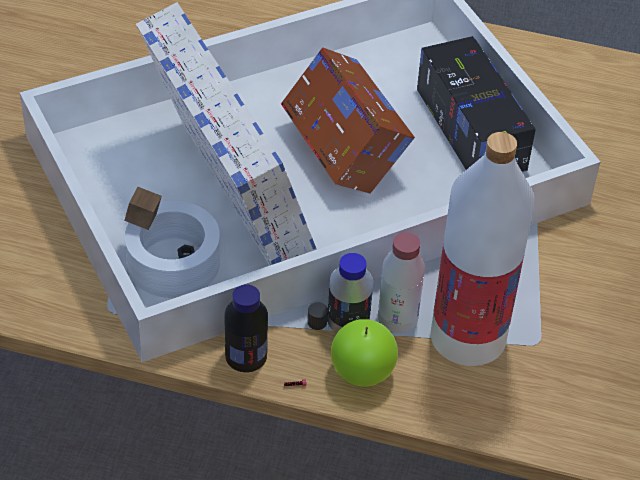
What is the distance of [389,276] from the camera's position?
5.605 ft

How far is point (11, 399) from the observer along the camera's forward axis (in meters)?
2.518

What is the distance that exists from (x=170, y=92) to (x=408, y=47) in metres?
0.383

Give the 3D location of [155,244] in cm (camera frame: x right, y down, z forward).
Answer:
(-19.8, 0.5, 184.6)

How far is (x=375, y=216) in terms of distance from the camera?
1890 millimetres

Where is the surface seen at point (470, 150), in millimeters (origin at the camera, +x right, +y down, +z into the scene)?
(188, -112, 1918)

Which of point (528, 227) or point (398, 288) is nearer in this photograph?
point (528, 227)

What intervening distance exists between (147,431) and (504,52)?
0.903 meters

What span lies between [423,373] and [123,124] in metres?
0.537

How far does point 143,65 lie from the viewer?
195.4cm

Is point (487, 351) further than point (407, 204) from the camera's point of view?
No

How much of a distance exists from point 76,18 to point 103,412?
702 mm

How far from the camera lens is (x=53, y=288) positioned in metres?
1.798

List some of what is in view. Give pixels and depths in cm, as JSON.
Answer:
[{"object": "cap", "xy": [317, 316], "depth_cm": 175.4}]

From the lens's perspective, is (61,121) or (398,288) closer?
(398,288)

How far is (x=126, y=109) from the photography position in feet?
6.545

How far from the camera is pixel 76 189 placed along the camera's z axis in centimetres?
180.3

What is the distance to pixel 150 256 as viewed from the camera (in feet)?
5.804
